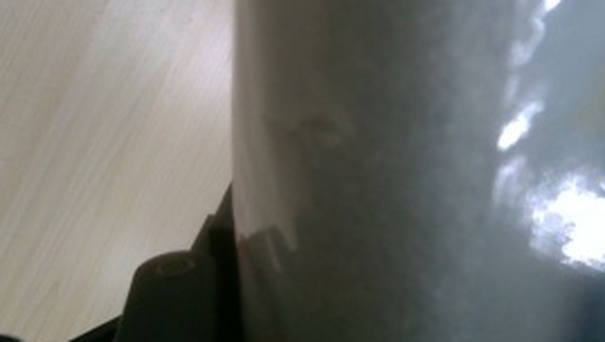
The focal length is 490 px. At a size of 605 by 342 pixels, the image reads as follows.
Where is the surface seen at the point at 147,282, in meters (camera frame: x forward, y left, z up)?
(0.070, 0.022, -0.016)

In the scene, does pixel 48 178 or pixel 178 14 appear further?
pixel 178 14

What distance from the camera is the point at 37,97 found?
0.716ft

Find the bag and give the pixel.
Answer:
(462, 154)

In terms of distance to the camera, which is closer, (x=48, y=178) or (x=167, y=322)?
(x=167, y=322)

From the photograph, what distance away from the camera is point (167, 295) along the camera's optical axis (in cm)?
6.8

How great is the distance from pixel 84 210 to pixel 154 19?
0.117 m

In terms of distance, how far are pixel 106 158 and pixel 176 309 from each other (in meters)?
0.244

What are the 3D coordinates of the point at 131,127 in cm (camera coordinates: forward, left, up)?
(29.3, 10.0, 2.6)

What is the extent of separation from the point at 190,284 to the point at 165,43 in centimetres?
24.0

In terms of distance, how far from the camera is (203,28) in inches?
12.20

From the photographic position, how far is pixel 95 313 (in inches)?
14.55

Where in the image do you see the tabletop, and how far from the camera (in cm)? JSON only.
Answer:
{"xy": [25, 97], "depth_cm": 21.3}

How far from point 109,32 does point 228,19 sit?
0.110 metres

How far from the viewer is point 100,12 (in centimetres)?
22.6

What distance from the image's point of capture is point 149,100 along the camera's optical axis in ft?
0.976

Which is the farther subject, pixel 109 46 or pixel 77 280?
pixel 77 280

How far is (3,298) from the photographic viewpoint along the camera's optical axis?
266 mm

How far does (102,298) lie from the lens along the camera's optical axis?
0.367 meters
